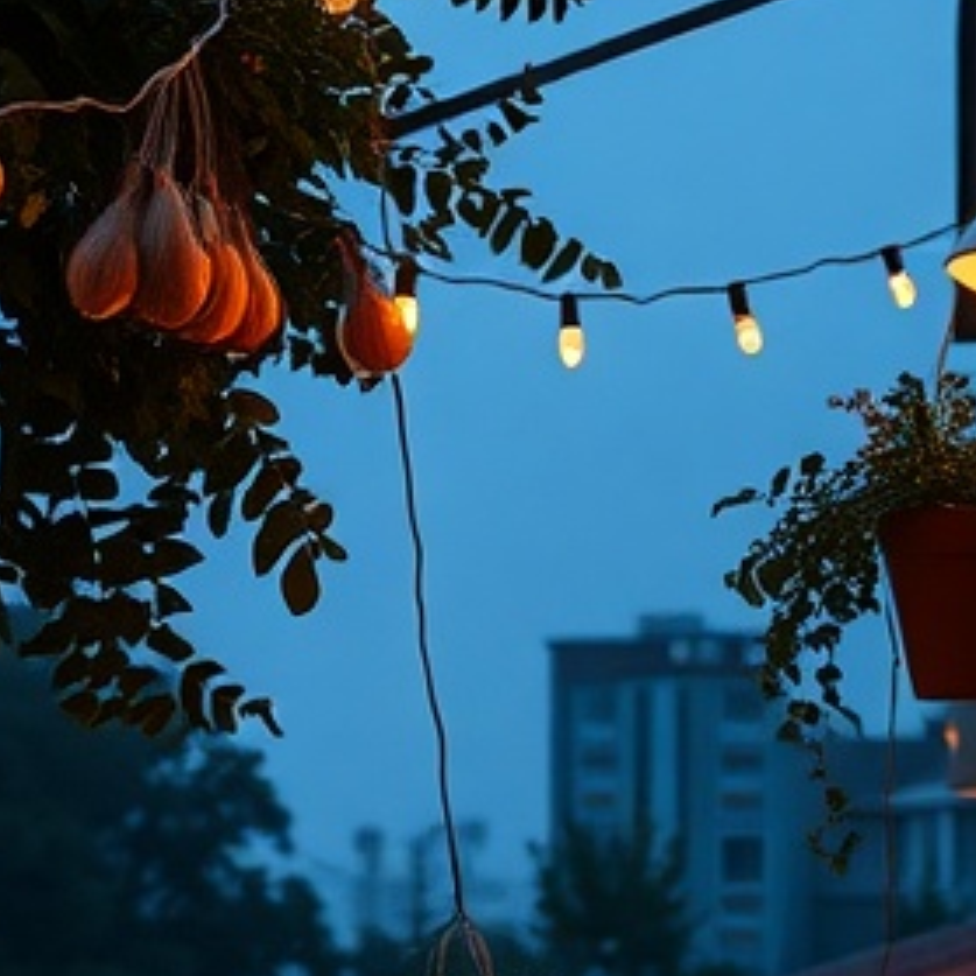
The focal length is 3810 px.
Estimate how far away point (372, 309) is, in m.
2.938
